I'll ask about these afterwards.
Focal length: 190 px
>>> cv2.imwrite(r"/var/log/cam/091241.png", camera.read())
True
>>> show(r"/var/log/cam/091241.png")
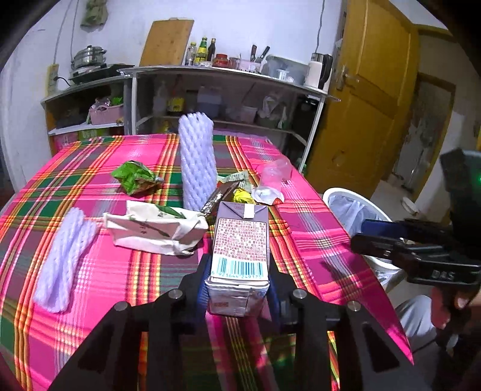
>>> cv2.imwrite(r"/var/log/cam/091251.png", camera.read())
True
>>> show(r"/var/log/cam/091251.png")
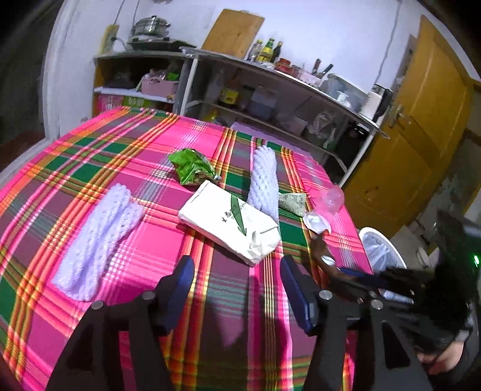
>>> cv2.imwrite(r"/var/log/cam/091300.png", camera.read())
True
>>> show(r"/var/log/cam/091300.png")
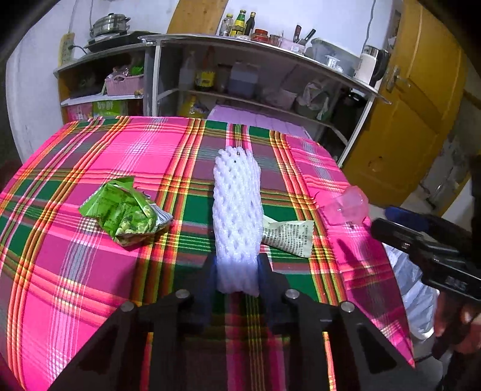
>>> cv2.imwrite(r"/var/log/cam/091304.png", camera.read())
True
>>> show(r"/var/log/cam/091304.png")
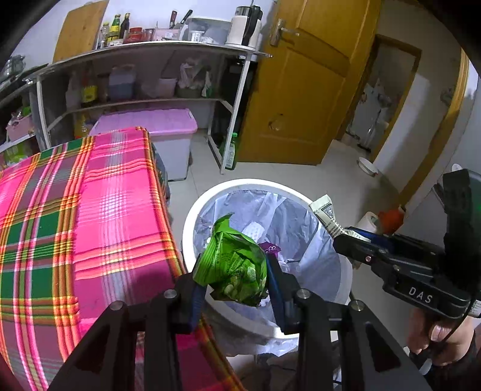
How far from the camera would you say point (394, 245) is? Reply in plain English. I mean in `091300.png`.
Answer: Measured from the camera, point (394, 245) is 10.6 cm away.
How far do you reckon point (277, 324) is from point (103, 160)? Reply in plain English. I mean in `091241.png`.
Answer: Measured point to point, point (277, 324) and point (103, 160) are 37.9 cm apart.
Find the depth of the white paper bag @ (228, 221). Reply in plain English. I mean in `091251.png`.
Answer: The estimated depth of the white paper bag @ (228, 221) from the camera is 16.2 cm.
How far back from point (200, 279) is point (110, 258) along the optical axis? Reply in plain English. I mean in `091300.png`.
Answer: The distance from the camera to point (110, 258) exceeds that to point (200, 279) by 2.5 cm.
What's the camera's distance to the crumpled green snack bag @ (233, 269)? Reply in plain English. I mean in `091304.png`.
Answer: From the lens, the crumpled green snack bag @ (233, 269) is about 9.8 cm away.
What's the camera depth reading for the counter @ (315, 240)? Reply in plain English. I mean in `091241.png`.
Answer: The counter @ (315, 240) has a depth from the camera of 21.5 cm.
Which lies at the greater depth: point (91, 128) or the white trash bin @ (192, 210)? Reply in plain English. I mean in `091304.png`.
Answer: Between point (91, 128) and the white trash bin @ (192, 210), the object deeper in the scene is point (91, 128).
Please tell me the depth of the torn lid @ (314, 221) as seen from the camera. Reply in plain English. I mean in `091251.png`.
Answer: The picture puts the torn lid @ (314, 221) at a depth of 25.5 cm.
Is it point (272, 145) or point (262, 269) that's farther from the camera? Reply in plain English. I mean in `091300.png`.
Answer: Of point (272, 145) and point (262, 269), the one with the larger depth is point (272, 145).
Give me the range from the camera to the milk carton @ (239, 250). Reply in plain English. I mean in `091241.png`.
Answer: Seen from the camera, the milk carton @ (239, 250) lies at a depth of 10.8 cm.
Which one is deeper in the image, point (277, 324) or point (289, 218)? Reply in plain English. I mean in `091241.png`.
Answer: Of point (289, 218) and point (277, 324), the one sitting further away is point (289, 218).
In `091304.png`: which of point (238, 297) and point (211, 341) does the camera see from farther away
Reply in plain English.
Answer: Between point (238, 297) and point (211, 341), the one lying at greater depth is point (211, 341).
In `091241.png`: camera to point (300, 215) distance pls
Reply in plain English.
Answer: The picture puts point (300, 215) at a depth of 24.7 cm.
